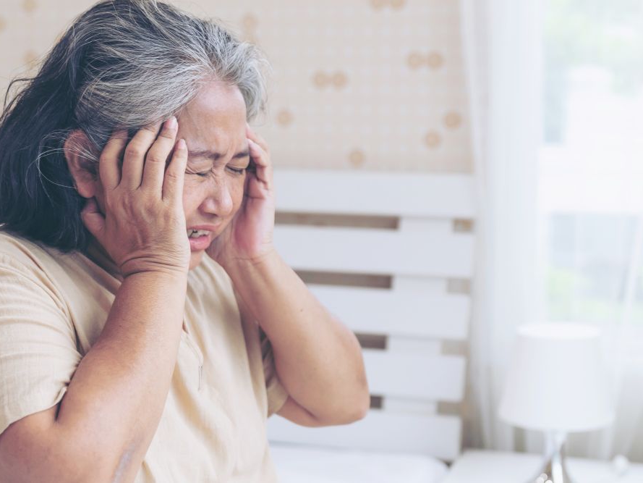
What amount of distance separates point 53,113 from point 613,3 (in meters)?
1.68

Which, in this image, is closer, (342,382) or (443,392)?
(342,382)

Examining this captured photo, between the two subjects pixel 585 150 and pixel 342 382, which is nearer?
pixel 342 382

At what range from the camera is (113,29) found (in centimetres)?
106

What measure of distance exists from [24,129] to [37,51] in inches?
68.3

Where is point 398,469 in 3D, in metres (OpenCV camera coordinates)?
(0.19, 0.56, 2.10)

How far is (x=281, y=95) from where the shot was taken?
8.20 feet

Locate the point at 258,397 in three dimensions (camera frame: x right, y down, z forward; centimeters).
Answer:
(-9, 23, 129)

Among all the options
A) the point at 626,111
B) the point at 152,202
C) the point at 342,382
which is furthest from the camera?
the point at 626,111

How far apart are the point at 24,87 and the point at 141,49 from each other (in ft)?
0.57

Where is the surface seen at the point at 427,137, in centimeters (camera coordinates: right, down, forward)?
(30, -29, 241)

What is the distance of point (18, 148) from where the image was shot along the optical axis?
1060mm

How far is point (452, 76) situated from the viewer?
2.37 metres

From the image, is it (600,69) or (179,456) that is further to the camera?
(600,69)

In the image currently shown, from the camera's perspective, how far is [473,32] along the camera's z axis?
2.30m

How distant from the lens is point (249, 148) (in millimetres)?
1261

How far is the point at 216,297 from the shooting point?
4.27 ft

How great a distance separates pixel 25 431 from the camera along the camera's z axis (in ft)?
2.78

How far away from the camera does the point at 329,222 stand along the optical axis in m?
2.51

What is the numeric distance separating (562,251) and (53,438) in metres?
1.77

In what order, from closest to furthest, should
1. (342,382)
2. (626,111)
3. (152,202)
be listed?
1. (152,202)
2. (342,382)
3. (626,111)

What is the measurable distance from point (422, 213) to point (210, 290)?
1.15 metres

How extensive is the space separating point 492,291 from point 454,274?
0.40 feet
